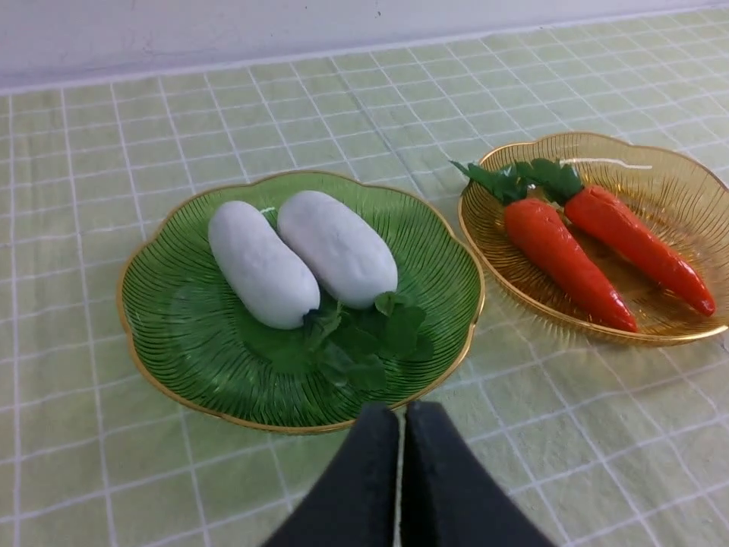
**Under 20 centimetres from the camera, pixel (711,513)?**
no

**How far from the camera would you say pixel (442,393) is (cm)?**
45.1 centimetres

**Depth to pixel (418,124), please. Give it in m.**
0.693 metres

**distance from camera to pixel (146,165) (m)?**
0.621 metres

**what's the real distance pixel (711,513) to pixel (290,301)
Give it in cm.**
28.9 centimetres

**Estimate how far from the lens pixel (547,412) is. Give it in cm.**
44.7 centimetres

